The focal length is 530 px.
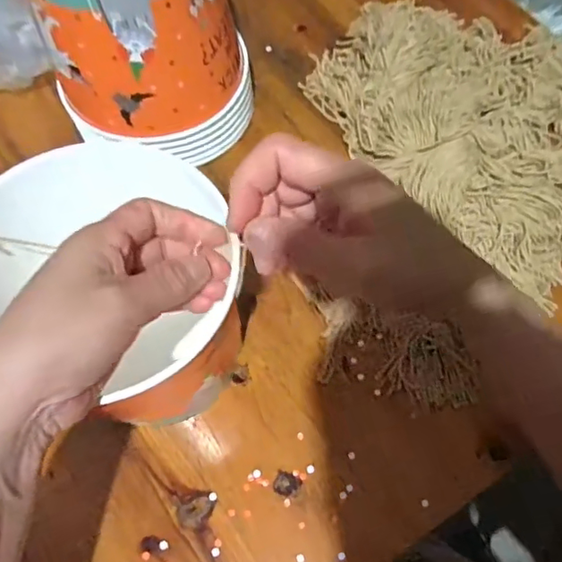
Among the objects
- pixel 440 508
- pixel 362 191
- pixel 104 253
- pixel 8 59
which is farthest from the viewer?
pixel 8 59

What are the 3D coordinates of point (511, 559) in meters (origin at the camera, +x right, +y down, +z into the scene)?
(0.433, 0.523, 0.904)

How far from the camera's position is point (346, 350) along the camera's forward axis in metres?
0.414

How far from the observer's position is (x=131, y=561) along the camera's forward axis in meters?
0.360

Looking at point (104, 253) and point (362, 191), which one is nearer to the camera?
point (362, 191)

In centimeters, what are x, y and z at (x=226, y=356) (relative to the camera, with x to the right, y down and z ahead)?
(-4.1, 6.0, 41.4)

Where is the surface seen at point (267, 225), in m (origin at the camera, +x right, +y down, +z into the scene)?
(-0.005, -0.025, 0.252)

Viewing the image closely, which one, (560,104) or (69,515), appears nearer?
(69,515)

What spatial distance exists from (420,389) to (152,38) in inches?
12.38

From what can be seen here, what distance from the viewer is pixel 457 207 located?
0.405m

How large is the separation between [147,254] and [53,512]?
0.221 meters

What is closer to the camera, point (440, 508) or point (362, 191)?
point (362, 191)

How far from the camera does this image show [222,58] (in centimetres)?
45.7

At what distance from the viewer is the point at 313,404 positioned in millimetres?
399

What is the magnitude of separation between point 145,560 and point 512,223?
361 mm

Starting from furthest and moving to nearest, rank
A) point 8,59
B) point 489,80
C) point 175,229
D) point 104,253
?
1. point 8,59
2. point 489,80
3. point 175,229
4. point 104,253

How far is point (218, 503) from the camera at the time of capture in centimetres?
37.2

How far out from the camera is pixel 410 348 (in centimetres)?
39.0

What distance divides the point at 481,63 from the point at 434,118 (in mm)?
85

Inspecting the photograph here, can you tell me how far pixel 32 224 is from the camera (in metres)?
0.344

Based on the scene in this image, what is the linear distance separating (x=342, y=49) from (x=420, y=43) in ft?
0.332

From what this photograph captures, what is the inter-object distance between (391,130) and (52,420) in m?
0.344

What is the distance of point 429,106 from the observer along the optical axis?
457mm
